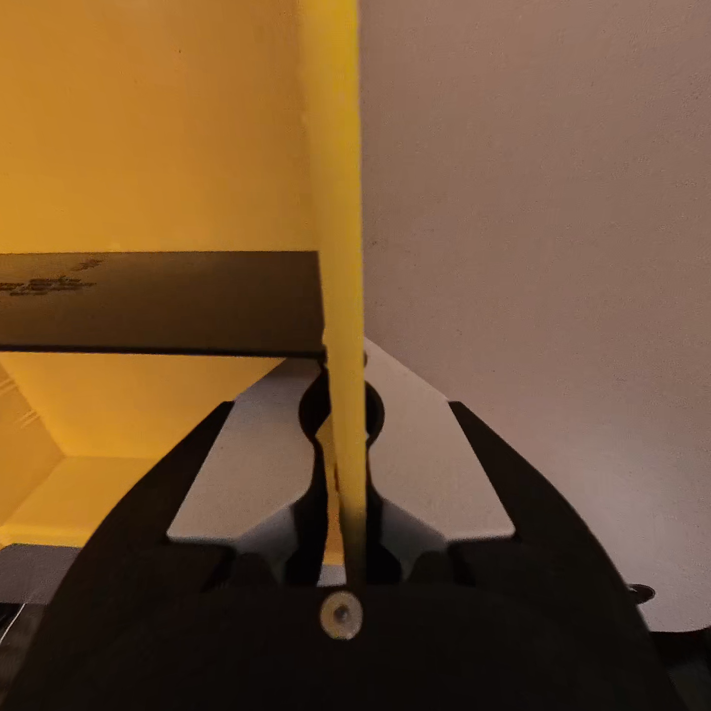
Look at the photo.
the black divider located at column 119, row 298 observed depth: 11.0 cm
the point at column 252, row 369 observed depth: 17.6 cm
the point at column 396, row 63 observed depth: 11.4 cm
